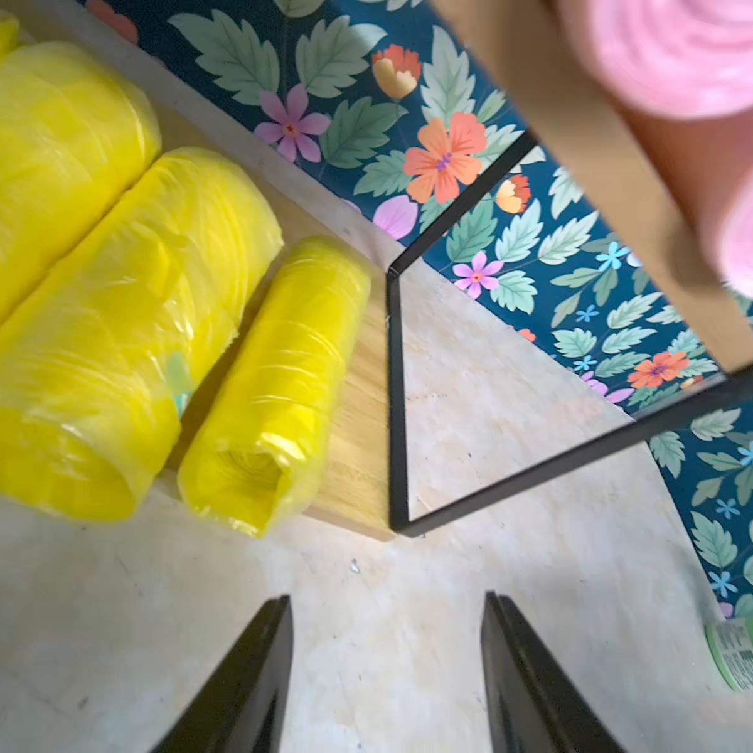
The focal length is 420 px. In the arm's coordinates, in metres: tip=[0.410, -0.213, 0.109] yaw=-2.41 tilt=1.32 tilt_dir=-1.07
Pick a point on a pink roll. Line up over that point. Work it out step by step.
Pink roll: at (693, 58)
Going straight down, the gripper lands at: (215, 684)
Offset right in the picture ≈ -0.030 m (measured in the arm's xy plane; from this camera angle, the point appears right of the landing spot)
Offset up in the picture ≈ 0.039 m
Picture right, in the arm's axes = (cos(yaw), sin(yaw)) = (cos(-2.41), sin(-2.41)) = (-0.744, -0.668)
Picture up, in the arm's axes = (-sin(yaw), cos(yaw)) = (0.668, -0.744)
Move = offset right · picture right + offset up · picture up = -0.030 · (-0.744, -0.668) + 0.039 · (0.668, -0.744) = (0.048, -0.009) m
Goal = tip + move = (0.410, -0.213) + (0.048, -0.009) = (0.458, -0.222) m
Distance to move = √(0.048² + (-0.009)²) = 0.049 m
Lined up before moving (within 0.02 m)? 0.049 ≥ 0.02, so no
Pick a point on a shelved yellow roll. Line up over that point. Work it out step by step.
Shelved yellow roll: at (233, 484)
Going straight down, the gripper lands at: (215, 684)
Offset right in the picture ≈ -0.023 m (measured in the arm's xy plane; from this camera angle, the point appears right of the landing spot)
Offset up in the picture ≈ 0.051 m
Picture right, in the arm's axes = (cos(yaw), sin(yaw)) = (cos(-2.41), sin(-2.41)) = (-0.744, -0.668)
Picture up, in the arm's axes = (-sin(yaw), cos(yaw)) = (0.668, -0.744)
Move = offset right · picture right + offset up · picture up = -0.023 · (-0.744, -0.668) + 0.051 · (0.668, -0.744) = (0.051, -0.023) m
Goal = tip + move = (0.410, -0.213) + (0.051, -0.023) = (0.461, -0.236) m
Distance to move = √(0.051² + (-0.023)²) = 0.056 m
Lined up before moving (within 0.02 m)? 0.056 ≥ 0.02, so no
